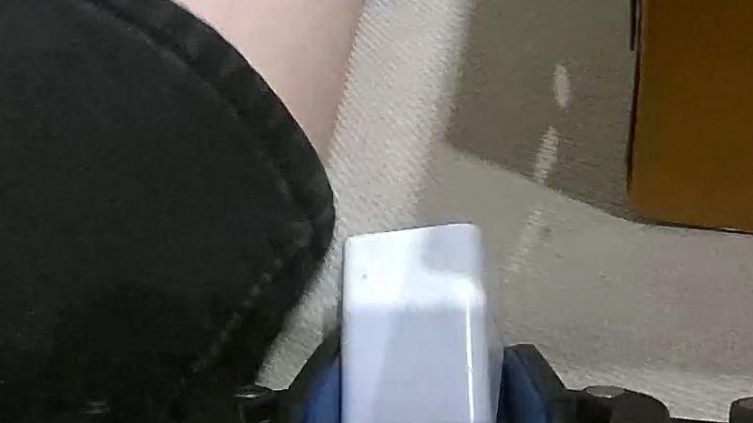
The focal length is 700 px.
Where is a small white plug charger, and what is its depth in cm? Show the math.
Position in the image: (415, 351)
Endpoints: (340, 351), (501, 351)
Size in the image = 501 - 340 = 161 px
Actual size: about 3.2 cm
Distance = focal length * actual size / size in the image = 700 * 3.2 / 161 = 13.9 cm
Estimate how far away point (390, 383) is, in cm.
13.0
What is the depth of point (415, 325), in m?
0.135
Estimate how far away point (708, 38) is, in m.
0.114
